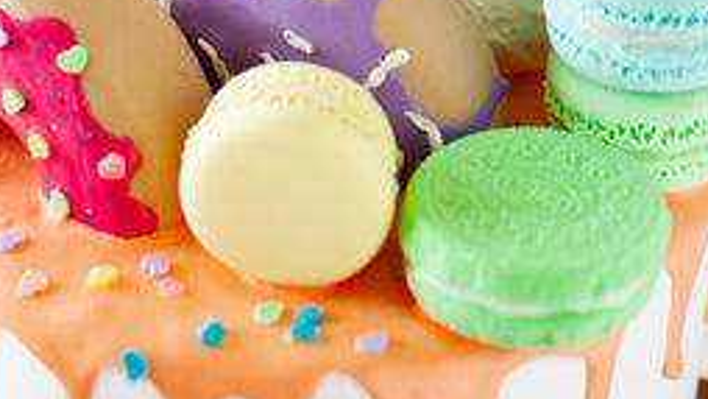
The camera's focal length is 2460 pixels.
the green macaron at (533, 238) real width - 47 millimetres.
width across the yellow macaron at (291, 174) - 40 millimetres.
